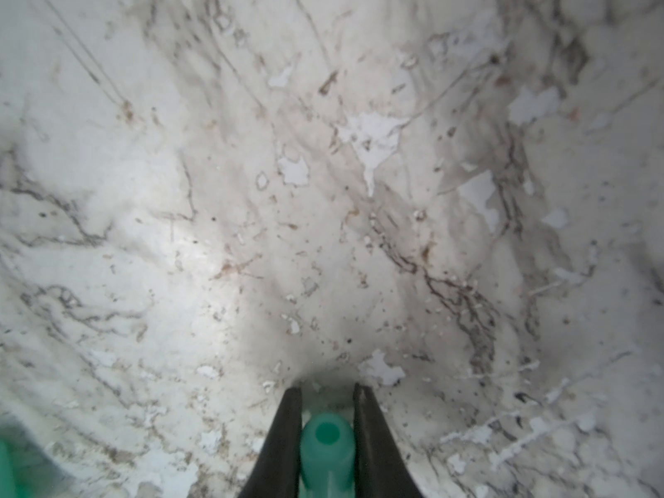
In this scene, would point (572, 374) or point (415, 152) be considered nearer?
point (415, 152)

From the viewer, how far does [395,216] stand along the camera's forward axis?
0.080 meters

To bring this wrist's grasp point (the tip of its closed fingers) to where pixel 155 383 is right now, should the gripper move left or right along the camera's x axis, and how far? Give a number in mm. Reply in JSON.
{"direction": "left", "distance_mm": 57}

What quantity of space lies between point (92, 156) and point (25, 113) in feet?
0.056

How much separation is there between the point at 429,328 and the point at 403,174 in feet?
0.154

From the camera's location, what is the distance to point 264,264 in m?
0.082

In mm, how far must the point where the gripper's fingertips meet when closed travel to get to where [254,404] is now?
24

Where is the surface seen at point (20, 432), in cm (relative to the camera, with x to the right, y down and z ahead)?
(-11.1, 6.1, 9.5)

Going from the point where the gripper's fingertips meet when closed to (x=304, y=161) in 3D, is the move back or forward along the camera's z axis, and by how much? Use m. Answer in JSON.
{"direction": "back", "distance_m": 0.021}

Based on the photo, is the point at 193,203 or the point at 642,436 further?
the point at 642,436

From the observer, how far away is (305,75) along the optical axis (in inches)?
2.69

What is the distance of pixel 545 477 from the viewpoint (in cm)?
11.6

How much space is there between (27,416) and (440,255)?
0.148m

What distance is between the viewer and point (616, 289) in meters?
0.092

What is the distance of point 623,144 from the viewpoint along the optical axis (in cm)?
7.8

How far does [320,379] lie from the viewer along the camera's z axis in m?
0.095

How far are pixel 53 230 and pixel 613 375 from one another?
185 mm

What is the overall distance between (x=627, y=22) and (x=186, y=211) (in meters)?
0.119

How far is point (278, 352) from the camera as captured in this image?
0.091m

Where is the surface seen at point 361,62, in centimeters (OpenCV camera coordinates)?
(0.7, -4.3, 6.8)

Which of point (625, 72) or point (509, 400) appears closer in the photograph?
point (625, 72)

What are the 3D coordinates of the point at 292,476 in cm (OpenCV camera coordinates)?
(-0.9, 4.8, 6.4)

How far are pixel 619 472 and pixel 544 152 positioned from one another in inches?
5.08

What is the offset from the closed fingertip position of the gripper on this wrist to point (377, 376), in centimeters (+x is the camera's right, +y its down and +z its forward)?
(1.9, -1.0, 0.1)

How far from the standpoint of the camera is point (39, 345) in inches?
3.37
